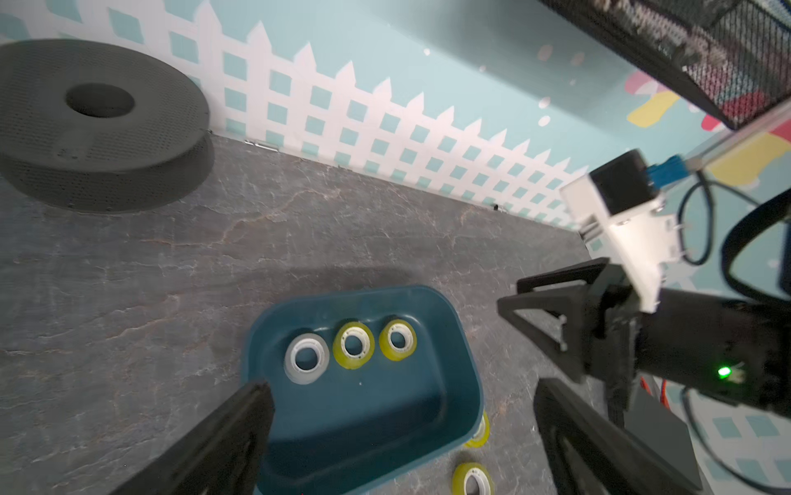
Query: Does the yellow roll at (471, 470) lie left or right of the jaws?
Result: Right
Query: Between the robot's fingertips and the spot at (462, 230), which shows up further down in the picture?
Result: The robot's fingertips
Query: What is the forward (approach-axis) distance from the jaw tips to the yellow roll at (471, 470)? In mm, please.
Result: 108mm
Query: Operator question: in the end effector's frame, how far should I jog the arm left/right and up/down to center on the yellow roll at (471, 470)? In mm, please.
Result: Right 83mm; down 274mm
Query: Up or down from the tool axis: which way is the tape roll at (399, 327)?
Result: Down
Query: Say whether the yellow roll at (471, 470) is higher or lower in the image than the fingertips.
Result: Lower
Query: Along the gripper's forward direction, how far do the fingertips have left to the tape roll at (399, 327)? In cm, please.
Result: 22cm
